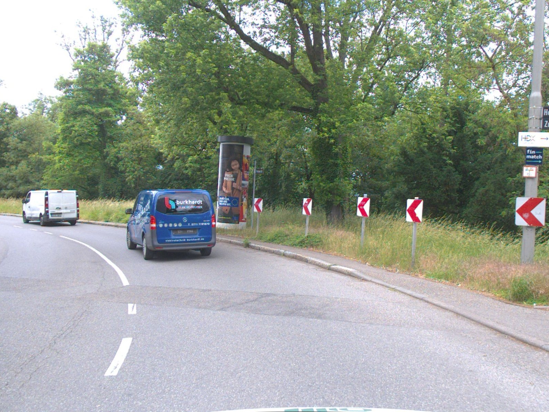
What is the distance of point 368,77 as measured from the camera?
17.8 metres

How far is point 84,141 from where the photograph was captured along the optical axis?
1952 inches

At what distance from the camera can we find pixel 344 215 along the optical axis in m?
22.9

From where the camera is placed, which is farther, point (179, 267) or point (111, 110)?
point (111, 110)

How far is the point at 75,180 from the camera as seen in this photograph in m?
49.9

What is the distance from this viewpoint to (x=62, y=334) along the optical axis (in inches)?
277

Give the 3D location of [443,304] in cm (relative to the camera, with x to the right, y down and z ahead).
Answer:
(253, 141, 823)

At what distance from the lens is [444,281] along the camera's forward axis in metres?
10.7

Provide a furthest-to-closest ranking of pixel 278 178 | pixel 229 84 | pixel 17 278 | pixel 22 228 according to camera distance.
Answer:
pixel 278 178 > pixel 22 228 > pixel 229 84 > pixel 17 278

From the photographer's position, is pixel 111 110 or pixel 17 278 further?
pixel 111 110

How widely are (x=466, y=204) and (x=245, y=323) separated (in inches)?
582

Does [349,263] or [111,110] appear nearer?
[349,263]

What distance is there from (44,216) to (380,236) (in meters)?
22.3

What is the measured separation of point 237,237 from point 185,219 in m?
6.75

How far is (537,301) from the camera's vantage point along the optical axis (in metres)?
8.24

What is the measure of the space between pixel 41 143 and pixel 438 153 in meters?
47.9

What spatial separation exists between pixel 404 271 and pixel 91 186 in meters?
42.6

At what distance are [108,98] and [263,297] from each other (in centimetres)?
4140

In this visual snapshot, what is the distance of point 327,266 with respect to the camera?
13.0m

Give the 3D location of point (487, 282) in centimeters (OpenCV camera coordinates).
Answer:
(386, 133, 989)

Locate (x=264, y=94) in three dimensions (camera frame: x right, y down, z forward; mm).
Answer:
(-447, -4712, 24552)

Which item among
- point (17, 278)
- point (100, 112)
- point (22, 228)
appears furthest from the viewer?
point (100, 112)

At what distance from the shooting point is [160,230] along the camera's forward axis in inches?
569
